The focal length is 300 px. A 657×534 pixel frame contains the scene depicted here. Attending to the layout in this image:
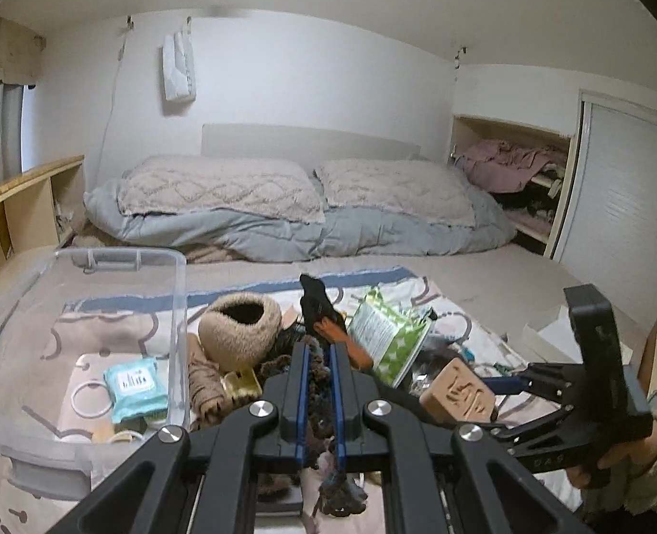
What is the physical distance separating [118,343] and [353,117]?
1.339m

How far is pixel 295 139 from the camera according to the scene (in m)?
1.249

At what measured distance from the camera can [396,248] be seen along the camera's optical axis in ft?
3.423

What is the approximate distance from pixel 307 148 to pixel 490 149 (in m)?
1.021

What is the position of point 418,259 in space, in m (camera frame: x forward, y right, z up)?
(1.022, 0.324, 0.029)

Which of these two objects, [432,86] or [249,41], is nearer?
[249,41]

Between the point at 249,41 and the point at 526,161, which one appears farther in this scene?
the point at 526,161

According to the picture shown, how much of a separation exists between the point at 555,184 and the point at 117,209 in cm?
170.5

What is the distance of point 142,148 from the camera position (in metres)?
0.990

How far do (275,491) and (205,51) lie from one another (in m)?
1.396

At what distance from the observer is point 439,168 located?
129.3 centimetres

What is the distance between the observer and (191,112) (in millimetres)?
1014

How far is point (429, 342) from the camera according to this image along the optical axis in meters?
0.531

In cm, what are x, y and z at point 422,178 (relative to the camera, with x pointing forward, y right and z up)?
(119.0, 40.8, 38.4)

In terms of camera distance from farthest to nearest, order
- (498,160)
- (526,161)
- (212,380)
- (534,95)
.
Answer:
(498,160) → (526,161) → (534,95) → (212,380)

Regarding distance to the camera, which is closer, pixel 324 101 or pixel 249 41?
pixel 249 41

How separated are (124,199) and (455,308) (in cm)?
98.4

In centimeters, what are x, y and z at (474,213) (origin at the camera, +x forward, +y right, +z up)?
(117.5, 64.5, 24.0)

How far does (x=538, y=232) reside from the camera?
46.21 inches

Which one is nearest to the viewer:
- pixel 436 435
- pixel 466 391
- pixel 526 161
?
pixel 436 435

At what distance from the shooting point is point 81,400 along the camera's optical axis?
31.0 cm

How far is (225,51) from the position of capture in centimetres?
94.1

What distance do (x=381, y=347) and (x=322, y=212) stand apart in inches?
23.98
